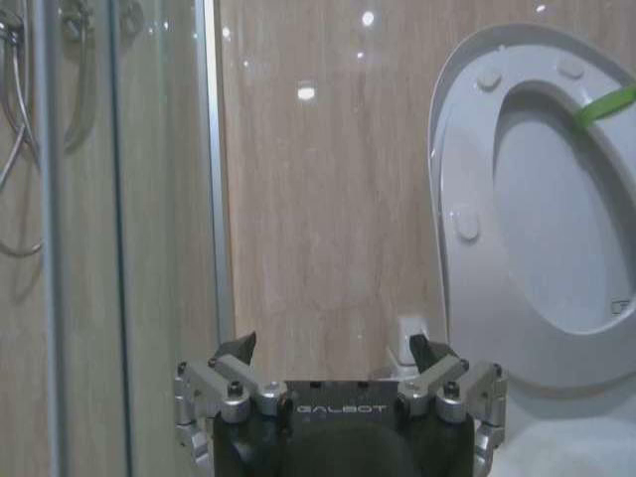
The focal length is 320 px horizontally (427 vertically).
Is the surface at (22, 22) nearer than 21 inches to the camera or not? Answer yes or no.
No
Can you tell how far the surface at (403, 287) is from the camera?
756 millimetres
